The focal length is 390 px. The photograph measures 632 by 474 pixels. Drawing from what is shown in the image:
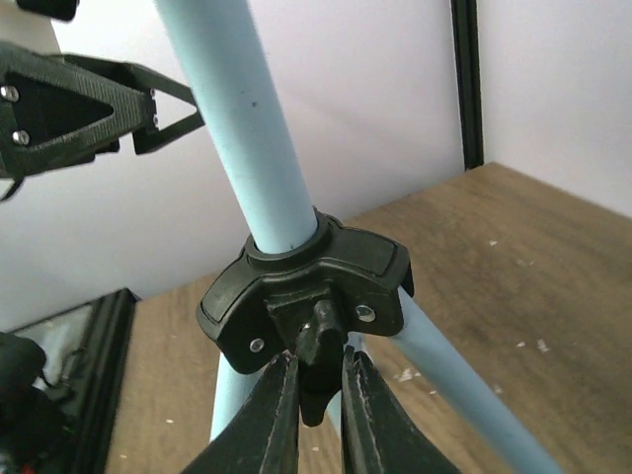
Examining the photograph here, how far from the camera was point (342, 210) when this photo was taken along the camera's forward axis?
2.542 ft

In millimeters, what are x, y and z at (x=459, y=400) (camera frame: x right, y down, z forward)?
(41, 46, 108)

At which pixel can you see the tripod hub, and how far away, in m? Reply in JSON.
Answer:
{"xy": [296, 287], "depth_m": 0.104}

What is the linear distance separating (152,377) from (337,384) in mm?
484

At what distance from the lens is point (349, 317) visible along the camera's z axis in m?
0.107

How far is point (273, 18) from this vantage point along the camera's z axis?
589mm

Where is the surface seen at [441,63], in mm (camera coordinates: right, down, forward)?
(232, -314, 694)

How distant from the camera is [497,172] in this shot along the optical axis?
0.699 metres

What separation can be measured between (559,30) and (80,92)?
581 millimetres

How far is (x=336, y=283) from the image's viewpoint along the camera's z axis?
0.103 m

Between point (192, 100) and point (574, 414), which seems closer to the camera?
point (192, 100)

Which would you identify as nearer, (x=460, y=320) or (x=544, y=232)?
(x=460, y=320)

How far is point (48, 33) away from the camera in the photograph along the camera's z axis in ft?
0.772

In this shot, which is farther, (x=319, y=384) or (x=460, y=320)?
(x=460, y=320)

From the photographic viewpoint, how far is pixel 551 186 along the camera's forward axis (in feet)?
2.021

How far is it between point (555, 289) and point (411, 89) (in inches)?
17.02

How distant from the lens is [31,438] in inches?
15.89

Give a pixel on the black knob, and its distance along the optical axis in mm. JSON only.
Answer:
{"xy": [318, 334], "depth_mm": 95}

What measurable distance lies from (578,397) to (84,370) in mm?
584
